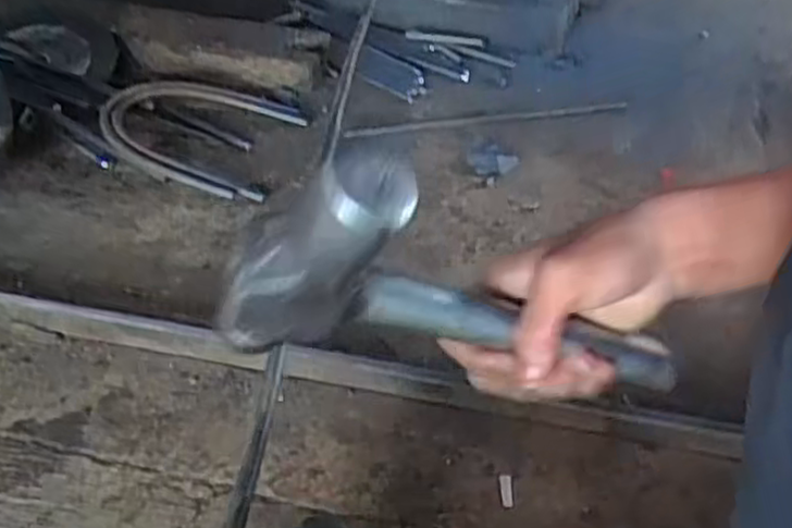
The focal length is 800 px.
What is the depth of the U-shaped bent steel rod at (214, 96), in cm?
111.2
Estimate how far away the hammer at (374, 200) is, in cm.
39.5
